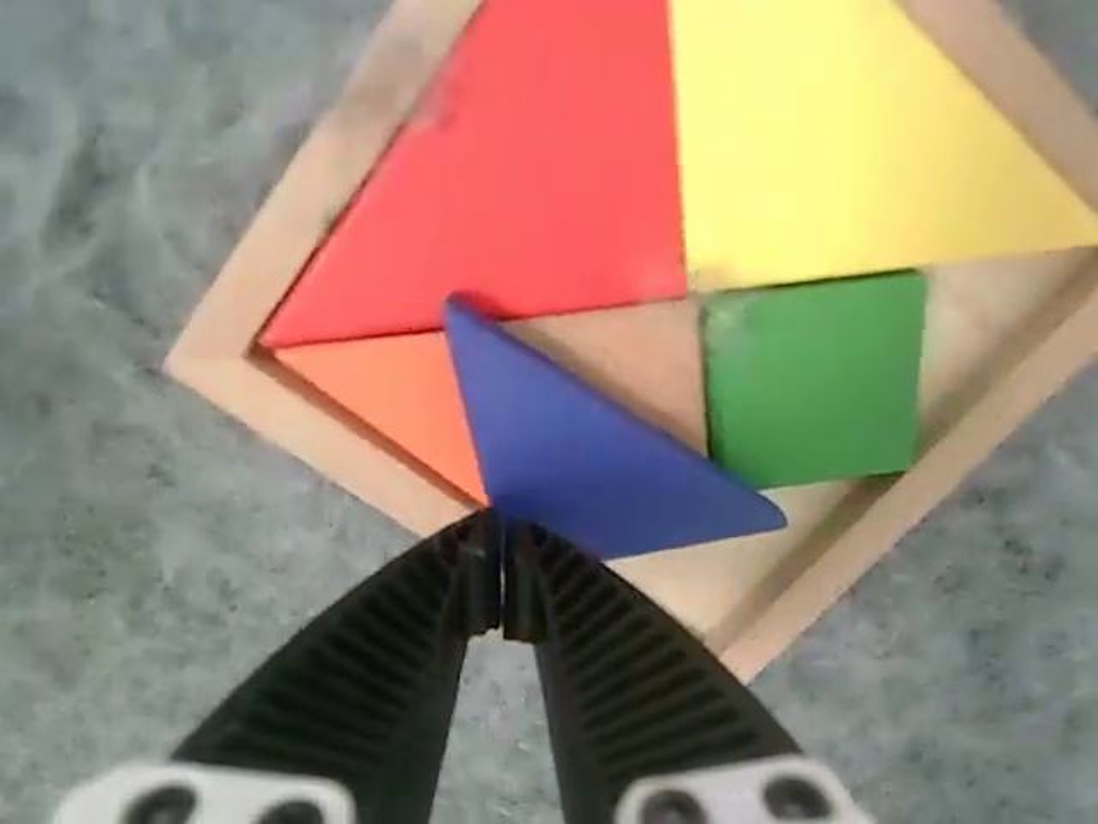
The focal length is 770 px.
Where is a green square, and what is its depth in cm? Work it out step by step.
Location: (817, 380)
Edge pixels: (706, 392), (918, 371)
Apparent span = sqrt((918 - 706)^2 + (392 - 371)^2) = 213 px
Real span: about 3.6 cm
Depth = focal length * real span / apparent span = 770 * 3.6 / 213 = 13.0 cm
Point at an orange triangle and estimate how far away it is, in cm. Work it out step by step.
Location: (386, 404)
Edge pixels: (375, 429), (443, 335)
Apparent span = sqrt((443 - 375)^2 + (429 - 335)^2) = 116 px
Real span: about 2.0 cm
Depth = focal length * real span / apparent span = 770 * 2.0 / 116 = 13.3 cm
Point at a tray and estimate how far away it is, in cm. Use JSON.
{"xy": [223, 369], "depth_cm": 12.7}
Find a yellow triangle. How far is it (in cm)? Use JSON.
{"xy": [841, 122], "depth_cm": 11.9}
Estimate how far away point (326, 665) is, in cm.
9.1
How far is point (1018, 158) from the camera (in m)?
0.12
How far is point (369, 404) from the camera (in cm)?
13.0
